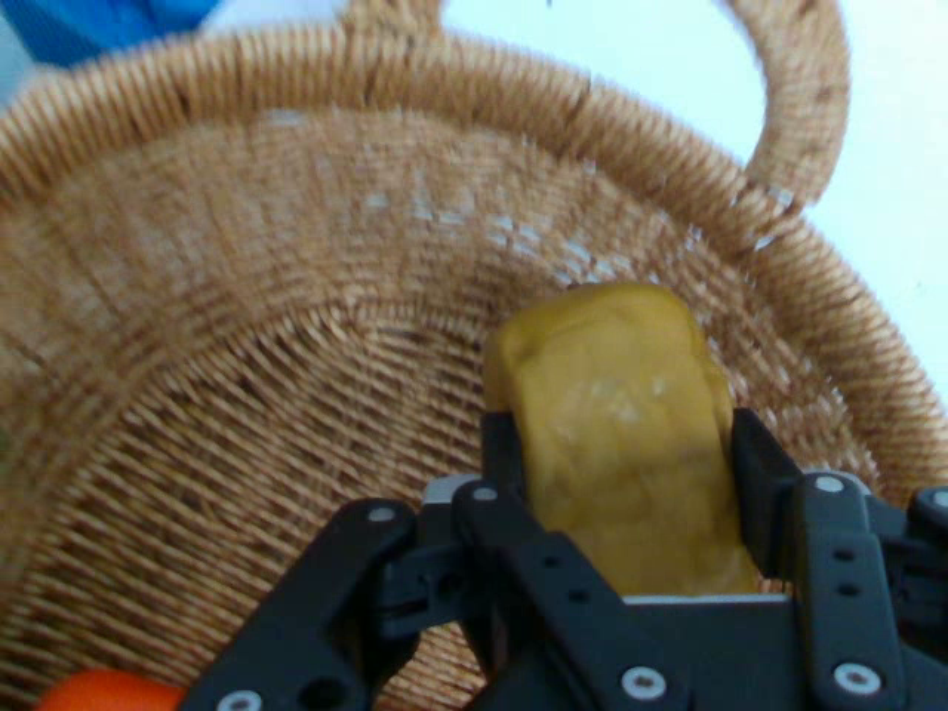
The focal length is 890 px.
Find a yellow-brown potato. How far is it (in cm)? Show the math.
Pixel: (622, 430)
Opposite edges: (525, 463), (731, 429)
Size in the image = sqrt((731 - 525)**2 + (463 - 429)**2) = 209 px
True size ~ 4.3 cm
Depth = focal length * true size / size in the image = 890 * 4.3 / 209 = 18.3 cm
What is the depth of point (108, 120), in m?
0.194
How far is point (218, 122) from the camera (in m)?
0.207
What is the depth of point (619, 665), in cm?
9.4
